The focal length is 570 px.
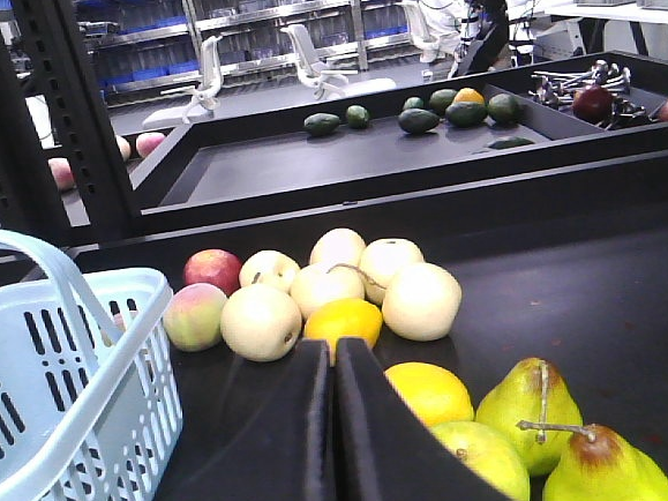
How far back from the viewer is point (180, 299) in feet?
2.143

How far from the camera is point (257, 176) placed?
1247 millimetres

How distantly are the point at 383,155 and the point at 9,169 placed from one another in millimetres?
716

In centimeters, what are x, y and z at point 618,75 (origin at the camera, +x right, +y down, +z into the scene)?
(71.3, -43.9, 143.9)

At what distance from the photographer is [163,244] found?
0.823 m

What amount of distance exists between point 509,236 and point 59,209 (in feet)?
2.264

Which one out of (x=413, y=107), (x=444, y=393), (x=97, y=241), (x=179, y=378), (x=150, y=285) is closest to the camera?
(x=444, y=393)

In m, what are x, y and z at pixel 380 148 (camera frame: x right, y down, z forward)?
(0.105, -0.234, 1.304)

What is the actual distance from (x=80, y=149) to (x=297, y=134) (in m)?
0.820

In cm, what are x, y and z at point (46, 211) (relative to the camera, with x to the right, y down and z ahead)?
(-44.4, -6.0, 88.2)

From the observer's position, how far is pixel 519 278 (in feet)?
2.268

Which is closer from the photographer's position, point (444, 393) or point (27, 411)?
point (444, 393)

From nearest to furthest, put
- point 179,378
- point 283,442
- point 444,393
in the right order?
point 283,442 < point 444,393 < point 179,378

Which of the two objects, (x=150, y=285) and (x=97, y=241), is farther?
(x=97, y=241)

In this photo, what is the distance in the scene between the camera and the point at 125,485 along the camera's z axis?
0.408m

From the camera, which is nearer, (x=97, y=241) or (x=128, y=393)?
(x=128, y=393)

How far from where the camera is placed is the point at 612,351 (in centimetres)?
54.3

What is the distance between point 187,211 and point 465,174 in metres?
0.447

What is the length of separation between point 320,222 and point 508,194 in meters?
0.267

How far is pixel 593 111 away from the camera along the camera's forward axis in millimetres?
1170

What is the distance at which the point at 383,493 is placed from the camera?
6.6cm

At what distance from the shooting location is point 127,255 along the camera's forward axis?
0.831m

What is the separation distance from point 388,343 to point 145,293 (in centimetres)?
25.4
